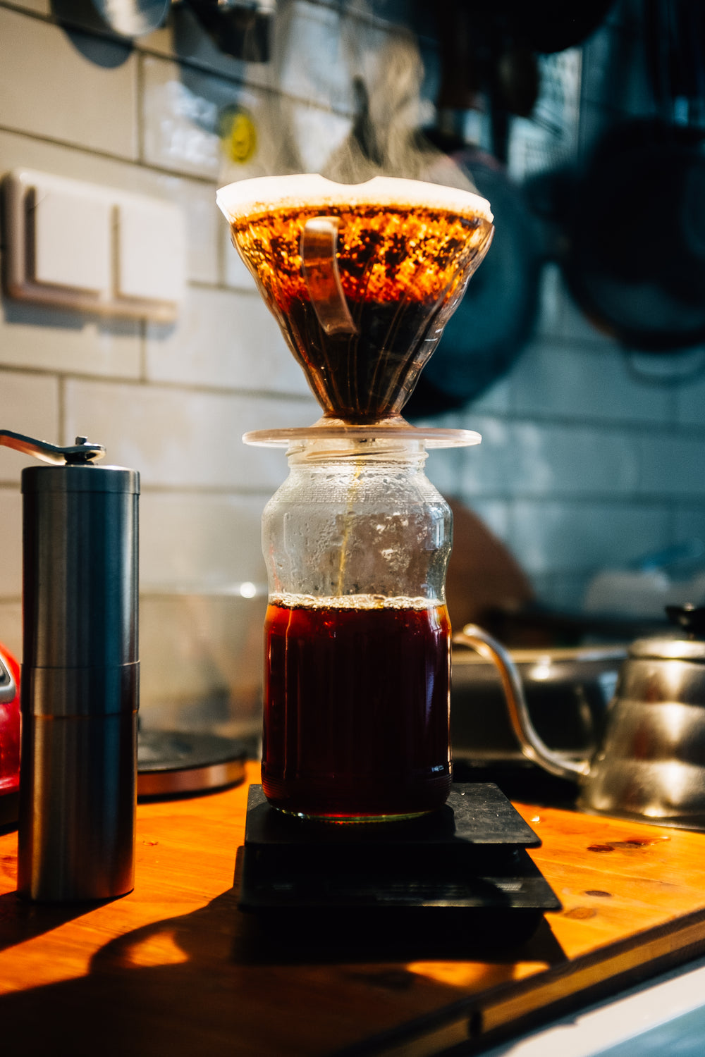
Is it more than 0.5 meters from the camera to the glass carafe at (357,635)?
Yes.

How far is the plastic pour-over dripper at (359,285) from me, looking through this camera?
Roughly 0.680 meters.

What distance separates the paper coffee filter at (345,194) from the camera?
Roughly 0.668 meters.

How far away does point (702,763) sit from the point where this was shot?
Roughly 0.816 meters.

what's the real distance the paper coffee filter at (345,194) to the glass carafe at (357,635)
Roughly 0.186 meters.

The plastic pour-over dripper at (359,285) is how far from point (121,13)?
Roughly 0.413 meters.

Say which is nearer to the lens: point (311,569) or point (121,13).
Point (311,569).

